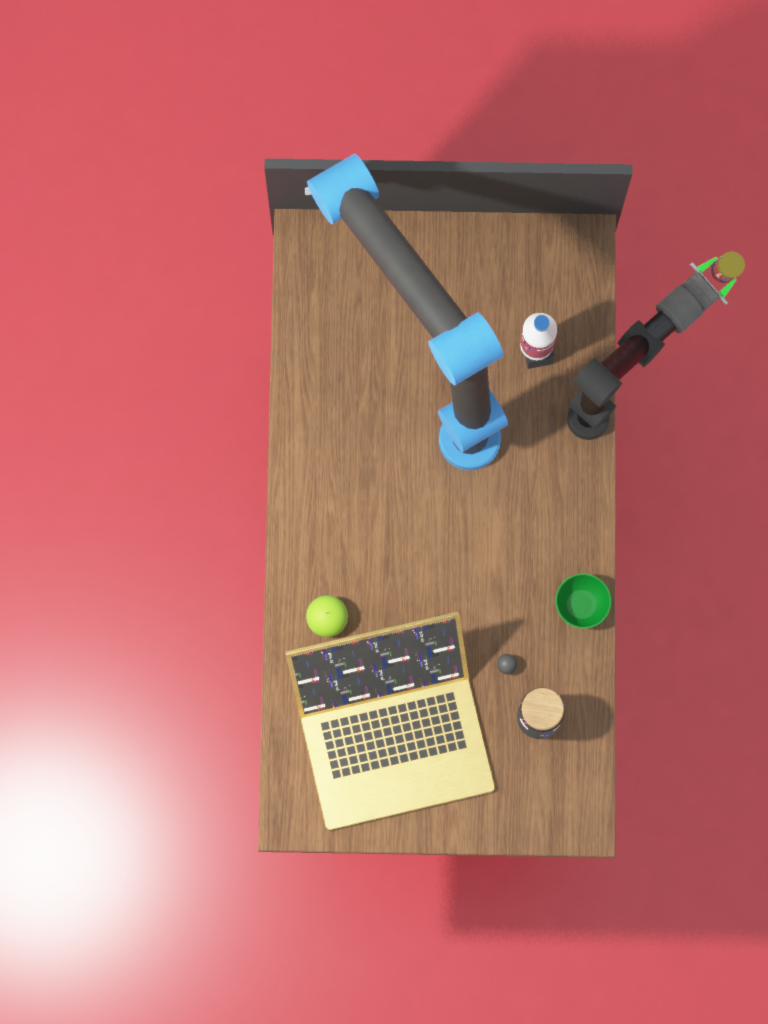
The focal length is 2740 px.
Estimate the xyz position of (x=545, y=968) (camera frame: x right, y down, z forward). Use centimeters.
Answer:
(35.8, 101.2, 606.2)

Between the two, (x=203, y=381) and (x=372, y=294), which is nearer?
(x=372, y=294)

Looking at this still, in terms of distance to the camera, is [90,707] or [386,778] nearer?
[386,778]

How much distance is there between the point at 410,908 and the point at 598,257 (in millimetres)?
1571

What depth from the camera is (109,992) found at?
19.846 ft

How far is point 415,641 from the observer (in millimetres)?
5152

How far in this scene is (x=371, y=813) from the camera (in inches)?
205.64

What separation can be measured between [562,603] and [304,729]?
0.556 meters

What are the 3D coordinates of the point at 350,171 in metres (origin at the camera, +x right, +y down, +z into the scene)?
(-0.061, -0.619, 4.976)

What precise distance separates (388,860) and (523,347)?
54.55 inches

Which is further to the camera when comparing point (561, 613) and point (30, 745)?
point (30, 745)

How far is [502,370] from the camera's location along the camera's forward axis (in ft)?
17.740

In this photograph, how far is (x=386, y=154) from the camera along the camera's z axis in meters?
6.431

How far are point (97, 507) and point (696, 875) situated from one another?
5.220 ft

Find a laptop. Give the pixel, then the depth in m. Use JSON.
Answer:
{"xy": [390, 721], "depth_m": 5.258}

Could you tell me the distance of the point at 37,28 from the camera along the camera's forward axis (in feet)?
21.294

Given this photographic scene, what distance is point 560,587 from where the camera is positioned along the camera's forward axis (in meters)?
5.277

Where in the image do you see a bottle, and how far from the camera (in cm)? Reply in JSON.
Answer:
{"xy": [538, 336], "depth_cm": 520.7}

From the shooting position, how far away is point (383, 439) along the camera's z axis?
5.379 m
